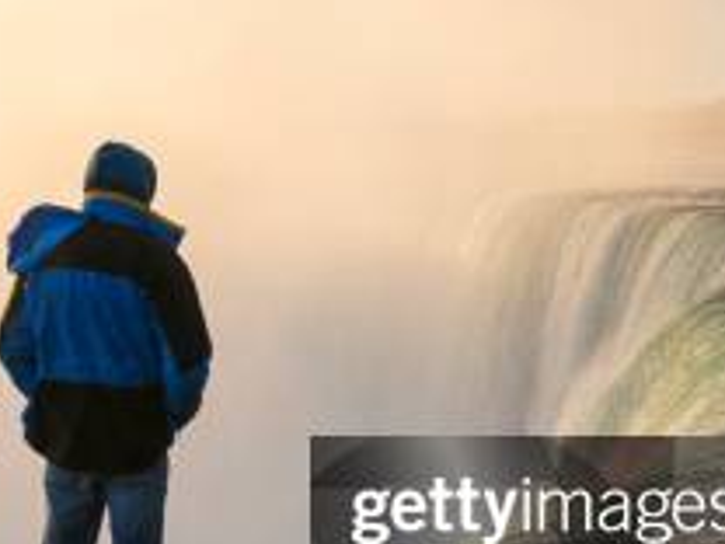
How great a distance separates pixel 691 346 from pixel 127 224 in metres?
21.9

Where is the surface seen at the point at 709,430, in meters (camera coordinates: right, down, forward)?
(5.25, 2.48, 22.62)

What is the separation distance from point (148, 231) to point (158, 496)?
1573mm

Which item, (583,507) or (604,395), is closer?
(583,507)

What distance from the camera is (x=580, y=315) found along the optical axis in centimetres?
4055

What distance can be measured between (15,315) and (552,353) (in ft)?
117

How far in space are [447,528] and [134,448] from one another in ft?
50.4

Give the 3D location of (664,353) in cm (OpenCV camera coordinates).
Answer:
(594, 169, 2944)

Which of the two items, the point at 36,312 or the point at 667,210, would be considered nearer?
the point at 36,312

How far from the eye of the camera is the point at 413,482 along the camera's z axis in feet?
90.0

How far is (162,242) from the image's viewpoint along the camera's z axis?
789 cm

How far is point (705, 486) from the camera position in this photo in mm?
18361

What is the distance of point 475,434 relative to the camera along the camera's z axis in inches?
2006

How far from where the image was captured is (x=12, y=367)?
8.03 m

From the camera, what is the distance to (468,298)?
5093 cm

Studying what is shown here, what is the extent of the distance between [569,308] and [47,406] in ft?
115

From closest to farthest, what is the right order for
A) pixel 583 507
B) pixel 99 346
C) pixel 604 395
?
pixel 99 346 < pixel 583 507 < pixel 604 395

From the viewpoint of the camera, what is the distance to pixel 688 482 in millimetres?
18489

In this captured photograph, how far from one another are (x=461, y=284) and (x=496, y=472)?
21.5 metres

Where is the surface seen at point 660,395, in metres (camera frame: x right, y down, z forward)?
(5.53, 2.38, 27.63)

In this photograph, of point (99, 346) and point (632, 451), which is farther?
point (632, 451)

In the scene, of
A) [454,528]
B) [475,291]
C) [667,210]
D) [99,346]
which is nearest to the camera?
[99,346]

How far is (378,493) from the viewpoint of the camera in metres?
25.3
